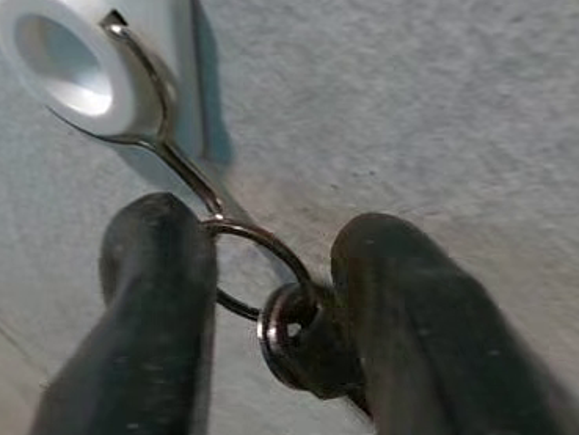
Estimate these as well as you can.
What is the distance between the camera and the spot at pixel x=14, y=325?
around 0.354m

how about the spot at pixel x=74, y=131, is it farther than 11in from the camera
no

